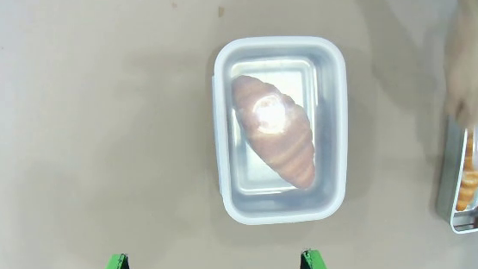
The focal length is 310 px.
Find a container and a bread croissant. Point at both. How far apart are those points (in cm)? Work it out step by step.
Container: pixel (303, 66), depth ≈ 33.5 cm
Bread croissant: pixel (275, 122), depth ≈ 31.0 cm
Difference across the image ≈ 8.3 cm
Depth difference = 33.5 − 31.0 = 2.5 cm
Straight-line distance = √(difference across the image² + depth difference²) = √(8.3² + 2.5²) = 8.7 cm
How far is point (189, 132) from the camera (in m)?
0.36
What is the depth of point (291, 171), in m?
0.33
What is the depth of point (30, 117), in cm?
36.7
